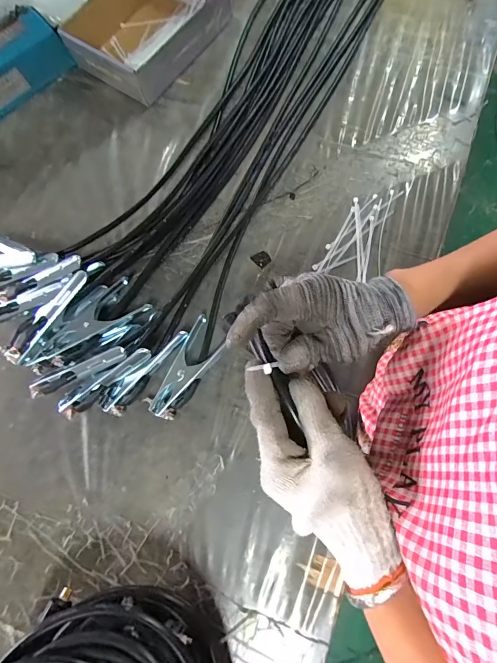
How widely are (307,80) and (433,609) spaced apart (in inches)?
27.42

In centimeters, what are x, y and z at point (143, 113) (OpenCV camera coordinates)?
(-17.2, -36.2, 61.0)

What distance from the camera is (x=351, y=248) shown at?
1.691ft

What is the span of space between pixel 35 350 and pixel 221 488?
11.21 inches

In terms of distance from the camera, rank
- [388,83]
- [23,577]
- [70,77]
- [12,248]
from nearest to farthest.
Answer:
[23,577] → [12,248] → [388,83] → [70,77]

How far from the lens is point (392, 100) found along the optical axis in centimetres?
55.5

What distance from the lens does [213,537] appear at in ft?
1.518

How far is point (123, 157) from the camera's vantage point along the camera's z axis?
1.947ft

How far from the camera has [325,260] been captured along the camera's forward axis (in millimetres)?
515

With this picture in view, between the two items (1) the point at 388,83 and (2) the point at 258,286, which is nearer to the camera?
(2) the point at 258,286

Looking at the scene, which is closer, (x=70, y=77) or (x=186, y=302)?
(x=186, y=302)

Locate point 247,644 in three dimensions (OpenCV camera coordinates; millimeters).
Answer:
(2, 332, 433)

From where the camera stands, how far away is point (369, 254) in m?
0.511

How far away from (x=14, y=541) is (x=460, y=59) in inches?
37.31

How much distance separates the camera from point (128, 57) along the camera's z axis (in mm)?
630

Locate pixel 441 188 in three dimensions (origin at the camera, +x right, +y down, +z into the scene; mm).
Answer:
(285, -213, 515)

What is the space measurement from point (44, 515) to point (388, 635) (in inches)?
16.32

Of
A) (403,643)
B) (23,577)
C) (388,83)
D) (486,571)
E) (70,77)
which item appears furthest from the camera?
(70,77)

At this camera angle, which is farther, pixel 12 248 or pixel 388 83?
pixel 388 83

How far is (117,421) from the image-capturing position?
1.644ft

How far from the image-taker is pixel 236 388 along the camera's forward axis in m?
0.495

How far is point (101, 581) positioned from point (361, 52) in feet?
2.769

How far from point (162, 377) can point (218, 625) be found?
28.0cm
